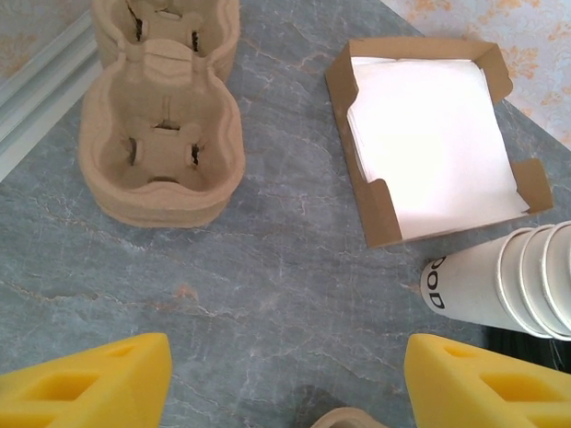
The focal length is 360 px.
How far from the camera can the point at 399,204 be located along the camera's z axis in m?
0.360

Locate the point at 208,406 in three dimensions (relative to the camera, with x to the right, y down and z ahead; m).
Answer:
(-0.063, 0.159, 0.296)

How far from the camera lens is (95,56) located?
34.7 cm

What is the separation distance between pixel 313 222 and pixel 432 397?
0.287 meters

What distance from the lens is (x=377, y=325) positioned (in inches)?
14.15

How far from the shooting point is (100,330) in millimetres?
284

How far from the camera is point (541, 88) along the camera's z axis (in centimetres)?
47.4

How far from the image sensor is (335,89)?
389mm

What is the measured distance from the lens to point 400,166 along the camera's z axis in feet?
1.222

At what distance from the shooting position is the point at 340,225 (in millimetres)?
372

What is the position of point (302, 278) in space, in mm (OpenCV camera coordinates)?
(16, 62, 347)

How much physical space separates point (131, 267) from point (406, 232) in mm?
244

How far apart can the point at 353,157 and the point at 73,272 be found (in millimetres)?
276

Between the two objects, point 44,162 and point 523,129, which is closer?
point 44,162

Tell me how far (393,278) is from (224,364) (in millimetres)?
189

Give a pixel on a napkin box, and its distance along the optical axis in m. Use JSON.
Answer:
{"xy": [425, 133], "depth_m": 0.397}

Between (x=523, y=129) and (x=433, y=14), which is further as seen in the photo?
(x=523, y=129)

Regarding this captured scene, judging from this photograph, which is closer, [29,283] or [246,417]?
[29,283]
